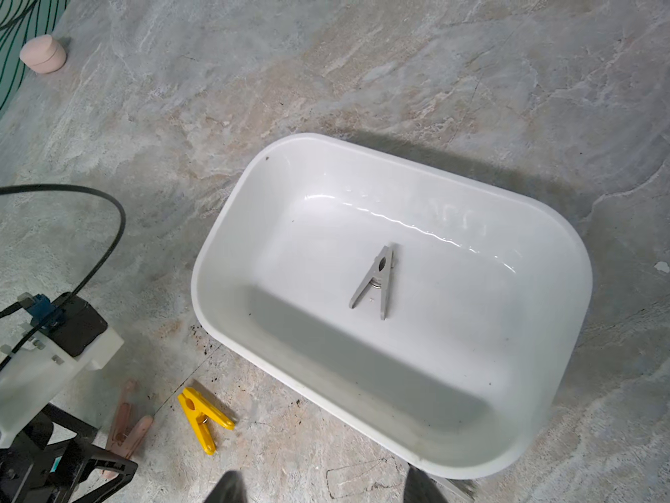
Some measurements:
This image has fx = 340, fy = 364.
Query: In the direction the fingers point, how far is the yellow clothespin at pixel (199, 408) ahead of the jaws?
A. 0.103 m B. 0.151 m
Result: B
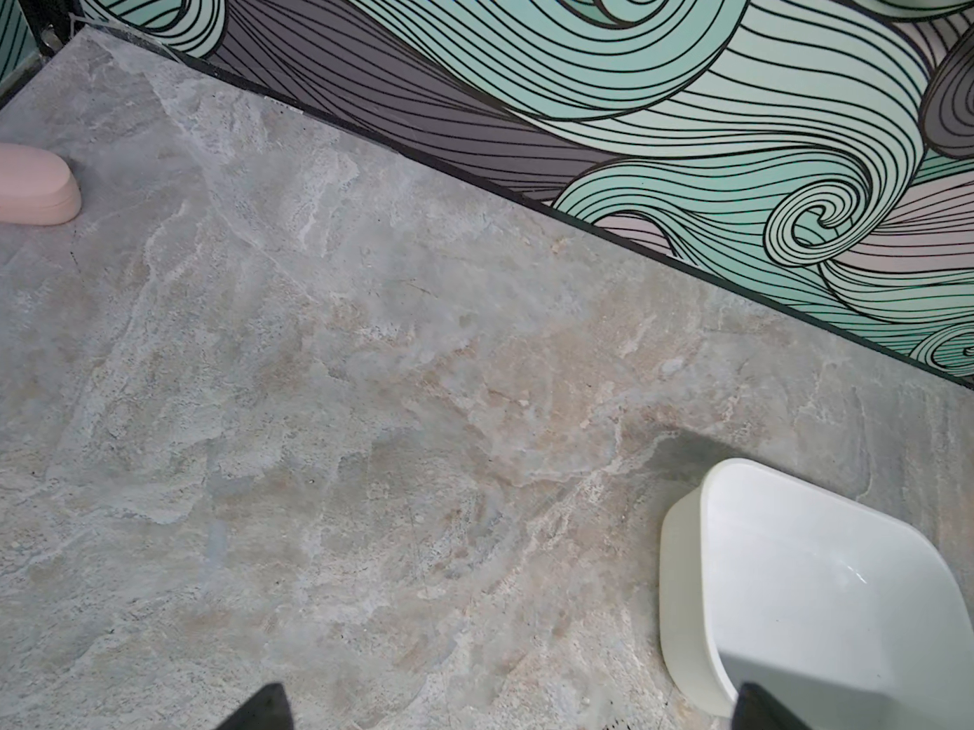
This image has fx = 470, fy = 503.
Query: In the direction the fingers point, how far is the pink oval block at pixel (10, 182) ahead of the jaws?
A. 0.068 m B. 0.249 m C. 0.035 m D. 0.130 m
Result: B
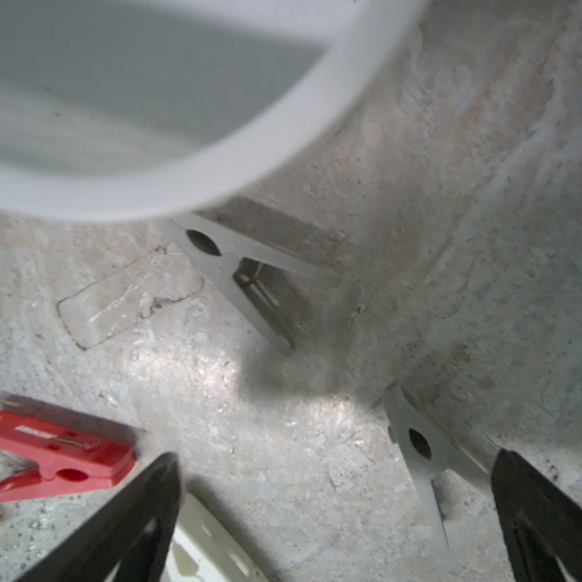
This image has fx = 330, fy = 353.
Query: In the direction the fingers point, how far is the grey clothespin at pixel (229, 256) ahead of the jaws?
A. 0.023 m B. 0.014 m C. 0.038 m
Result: C
